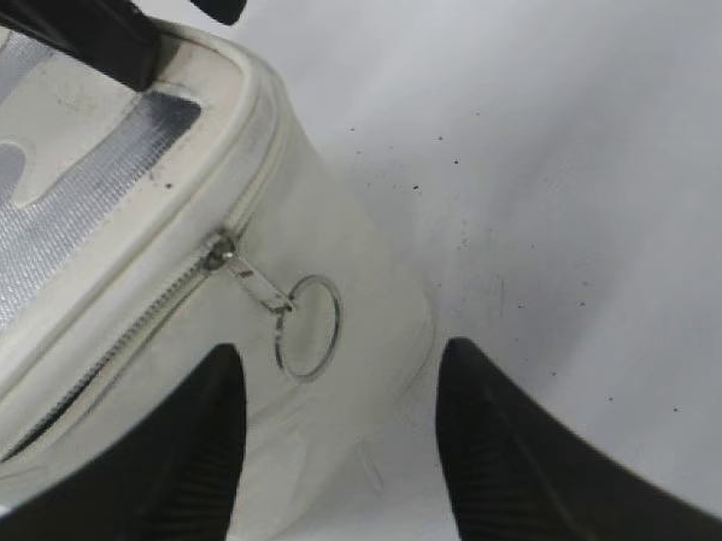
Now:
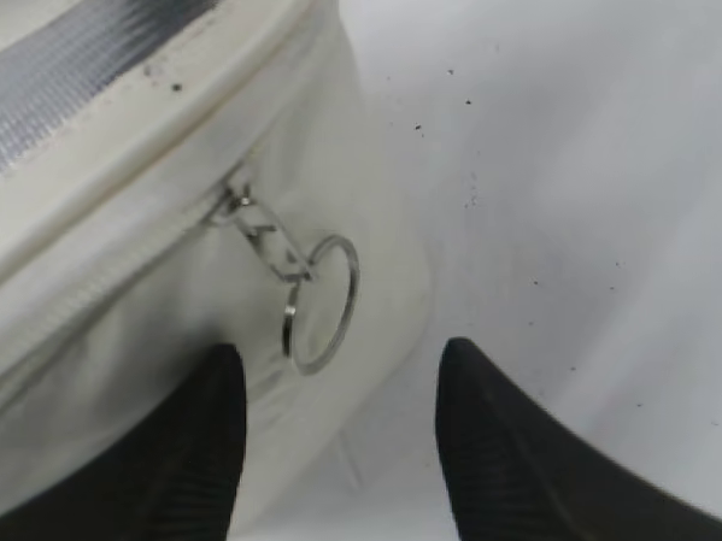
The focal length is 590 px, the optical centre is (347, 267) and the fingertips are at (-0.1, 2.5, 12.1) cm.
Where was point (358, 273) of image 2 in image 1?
[340, 301]
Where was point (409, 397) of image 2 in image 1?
[419, 410]
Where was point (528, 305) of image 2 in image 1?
[517, 324]
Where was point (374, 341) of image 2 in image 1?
[380, 361]
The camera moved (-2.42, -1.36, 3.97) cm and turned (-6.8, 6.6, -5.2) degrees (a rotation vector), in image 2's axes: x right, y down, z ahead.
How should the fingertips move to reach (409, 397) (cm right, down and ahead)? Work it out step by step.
Match in image 1: (419, 410)
Lens distortion: small
Corrected for the turn = (419, 410) rotated by (6.8, -6.6, 5.2) degrees = (340, 340)
Shift in x = 340 - 409 = -69 px
Pixels from centre = 340 - 347 = -7 px
Depth = (focal length × move right - pixels from centre × move ahead) / shift = (590 × (-2.42) - (-7) × 3.97) / (-69) = (-1427.8 - (-27.79)) / (-69) = -1400.01 / (-69) = 20.3 cm
Right of the camera = (x - centre x) × depth / focal length = (409 - 347) × 20.3 / 590 = 2.1 cm
Down from the camera = (y - centre y) × depth / focal length = (397 - 267) × 20.3 / 590 = 4.5 cm
Offset = (right, down, depth) - fingertips = (2.1, 4.5, 20.3) - (-0.1, 2.5, 12.1) = (2.2, 2.0, 8.2) cm
Between the fingers? no
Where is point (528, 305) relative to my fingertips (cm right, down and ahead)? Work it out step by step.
Match in image 1: (517, 324)
Lens distortion: small
Corrected for the turn = (517, 324) rotated by (6.8, -6.6, 5.2) degrees = (442, 265)
Shift in x = 442 - 528 = -86 px
Pixels from centre = 442 - 347 = 95 px
Depth = (focal length × move right - pixels from centre × move ahead) / shift = (590 × (-2.42) - 95 × 3.97) / (-86) = (-1427.8 - 377.15) / (-86) = -1804.95 / (-86) = 21.0 cm
Right of the camera = (x - centre x) × depth / focal length = (528 - 347) × 21.0 / 590 = 6.4 cm
Down from the camera = (y - centre y) × depth / focal length = (305 - 267) × 21.0 / 590 = 1.4 cm
Offset = (right, down, depth) - fingertips = (6.4, 1.4, 21.0) - (-0.1, 2.5, 12.1) = (6.5, -1.1, 8.9) cm
Between the fingers? no
